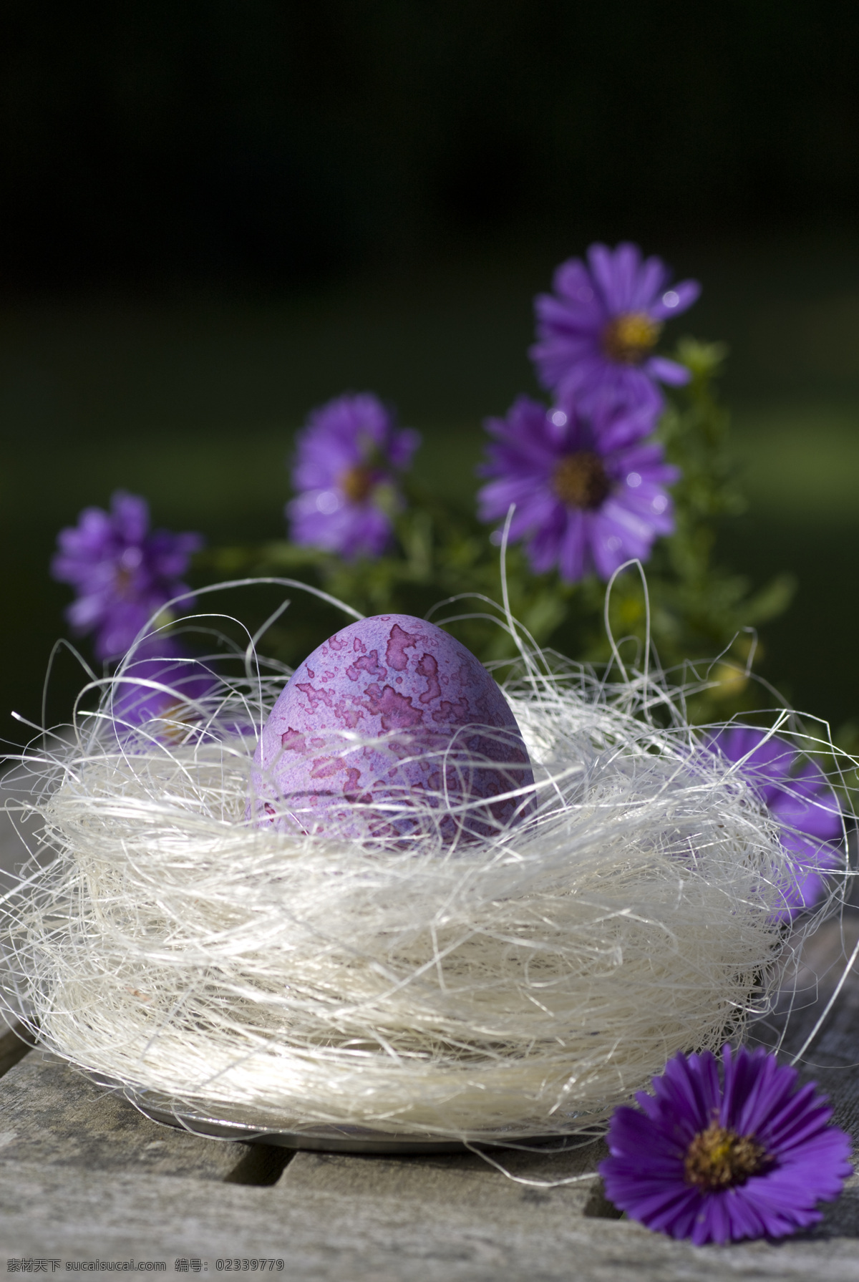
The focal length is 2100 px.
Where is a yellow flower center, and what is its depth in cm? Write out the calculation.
Location: (724, 1158)
Endpoints: (683, 1163), (766, 1154)
Size in the image = sqrt((766 - 683)^2 + (1163 - 1154)^2) = 83 px
Real size ≈ 1.2 cm
Depth = focal length * real size / size in the image = 2100 * 1.2 / 83 = 30.4 cm
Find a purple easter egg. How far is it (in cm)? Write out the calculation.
Location: (391, 740)
Endpoints: (258, 745), (522, 740)
Size in the image = sqrt((522 - 258)^2 + (745 - 740)^2) = 264 px
Real size ≈ 4.3 cm
Depth = focal length * real size / size in the image = 2100 * 4.3 / 264 = 34.2 cm
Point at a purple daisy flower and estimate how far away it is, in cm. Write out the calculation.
Location: (724, 1152)
Endpoints: (601, 1164), (847, 1144)
Size in the image = sqrt((847 - 601)^2 + (1164 - 1144)^2) = 247 px
Real size ≈ 3.5 cm
Depth = focal length * real size / size in the image = 2100 * 3.5 / 247 = 29.8 cm
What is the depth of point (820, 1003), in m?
0.391
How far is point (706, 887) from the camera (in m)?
0.343
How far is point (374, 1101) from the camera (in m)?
0.312
